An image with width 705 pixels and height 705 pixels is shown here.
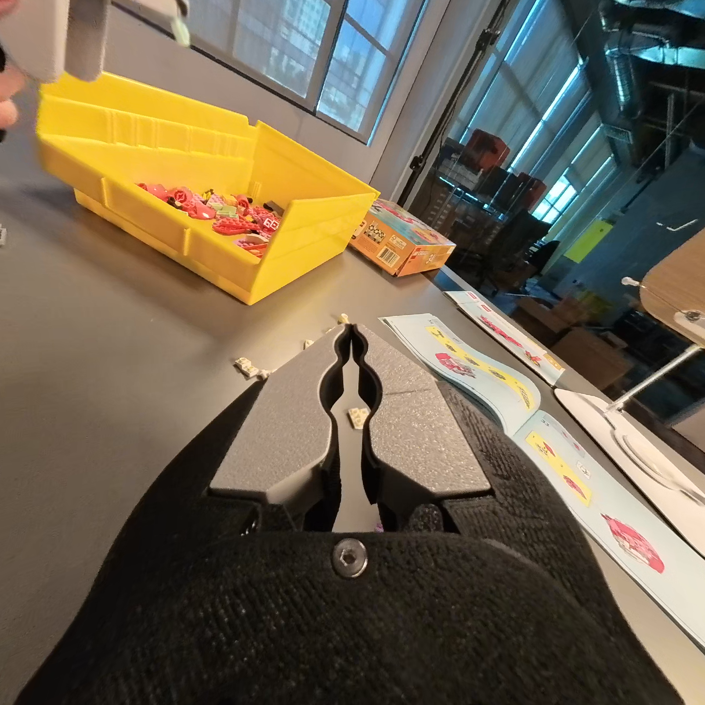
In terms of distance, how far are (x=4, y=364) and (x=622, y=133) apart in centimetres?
697.1

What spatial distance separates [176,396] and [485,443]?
170 millimetres

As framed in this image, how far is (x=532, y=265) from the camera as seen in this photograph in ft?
13.934

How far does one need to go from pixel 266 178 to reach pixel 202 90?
8.448 feet

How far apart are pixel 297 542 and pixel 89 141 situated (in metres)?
0.368

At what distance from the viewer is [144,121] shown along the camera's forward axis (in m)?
0.289

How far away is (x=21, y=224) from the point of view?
222mm

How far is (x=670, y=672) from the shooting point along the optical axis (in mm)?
181

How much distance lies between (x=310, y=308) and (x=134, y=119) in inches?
9.45

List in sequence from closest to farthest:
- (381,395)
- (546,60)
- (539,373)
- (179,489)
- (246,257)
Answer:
(179,489), (381,395), (246,257), (539,373), (546,60)

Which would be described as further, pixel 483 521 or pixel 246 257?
pixel 246 257

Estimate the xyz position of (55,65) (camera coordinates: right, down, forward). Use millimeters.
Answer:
(-137, -133, 137)

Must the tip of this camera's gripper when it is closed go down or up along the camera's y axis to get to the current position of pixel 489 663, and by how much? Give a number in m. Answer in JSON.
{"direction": "down", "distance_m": 0.055}

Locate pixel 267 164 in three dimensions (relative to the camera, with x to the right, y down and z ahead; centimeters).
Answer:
(-13.1, -29.0, 45.6)

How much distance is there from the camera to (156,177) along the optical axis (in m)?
0.329

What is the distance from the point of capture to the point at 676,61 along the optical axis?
2975 mm

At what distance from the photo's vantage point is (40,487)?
0.120 m

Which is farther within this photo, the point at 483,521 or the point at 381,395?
the point at 381,395

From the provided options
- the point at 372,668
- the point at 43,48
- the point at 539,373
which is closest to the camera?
the point at 372,668

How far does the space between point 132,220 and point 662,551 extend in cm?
53.5

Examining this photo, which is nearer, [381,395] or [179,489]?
[179,489]

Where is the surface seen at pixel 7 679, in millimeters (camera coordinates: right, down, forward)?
(-101, 96, 86)

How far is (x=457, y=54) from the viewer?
265.7 cm

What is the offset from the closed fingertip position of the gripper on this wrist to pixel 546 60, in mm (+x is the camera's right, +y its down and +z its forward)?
(2455, -3683, 3595)

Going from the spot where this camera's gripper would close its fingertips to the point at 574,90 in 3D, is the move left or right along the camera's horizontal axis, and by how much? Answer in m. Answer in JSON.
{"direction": "right", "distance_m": 3.244}

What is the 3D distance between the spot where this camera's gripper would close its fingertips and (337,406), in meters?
0.092

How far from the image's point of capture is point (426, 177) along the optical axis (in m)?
3.470
